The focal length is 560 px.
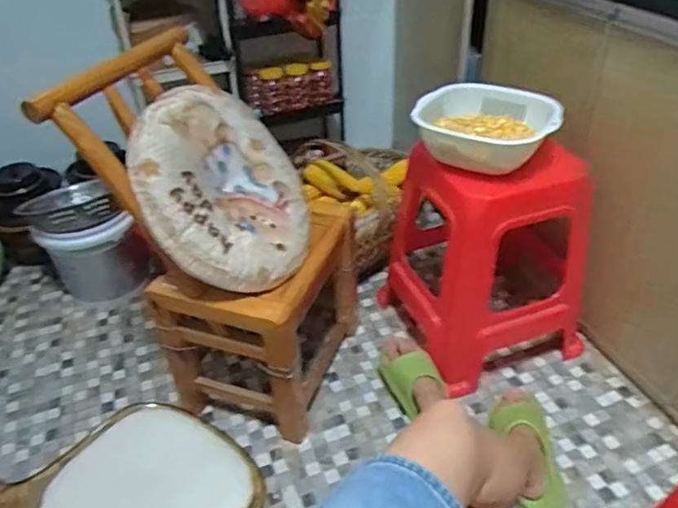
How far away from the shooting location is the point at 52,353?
143.5cm

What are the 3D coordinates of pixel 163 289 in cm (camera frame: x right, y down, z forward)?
(-32.5, 6.6, 103.4)

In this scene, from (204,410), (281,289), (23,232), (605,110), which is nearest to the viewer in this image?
(281,289)

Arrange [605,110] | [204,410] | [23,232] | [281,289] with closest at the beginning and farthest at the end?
[281,289] → [605,110] → [204,410] → [23,232]

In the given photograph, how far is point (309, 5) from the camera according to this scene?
1552mm

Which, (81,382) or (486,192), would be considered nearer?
(486,192)

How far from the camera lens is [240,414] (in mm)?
1231

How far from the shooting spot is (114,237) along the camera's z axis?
1.462 meters

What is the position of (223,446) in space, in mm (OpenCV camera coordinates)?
(-197, 329, 951)

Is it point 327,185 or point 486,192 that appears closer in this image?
point 486,192

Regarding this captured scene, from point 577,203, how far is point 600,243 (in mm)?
188

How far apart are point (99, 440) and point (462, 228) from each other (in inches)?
30.20

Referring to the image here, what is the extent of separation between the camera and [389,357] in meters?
1.278

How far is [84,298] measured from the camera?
5.232ft

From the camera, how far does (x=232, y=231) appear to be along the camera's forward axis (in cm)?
98.5

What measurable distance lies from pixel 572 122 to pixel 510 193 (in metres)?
0.279

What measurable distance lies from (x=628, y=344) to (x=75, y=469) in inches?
44.93

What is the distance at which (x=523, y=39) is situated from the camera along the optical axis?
1.304 meters

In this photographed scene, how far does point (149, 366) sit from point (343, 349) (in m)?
0.479

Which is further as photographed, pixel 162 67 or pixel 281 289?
pixel 162 67

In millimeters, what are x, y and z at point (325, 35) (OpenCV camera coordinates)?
(-39, -631, 1608)

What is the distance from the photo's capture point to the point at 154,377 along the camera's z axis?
1.339 meters

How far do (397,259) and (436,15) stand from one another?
95.0 cm
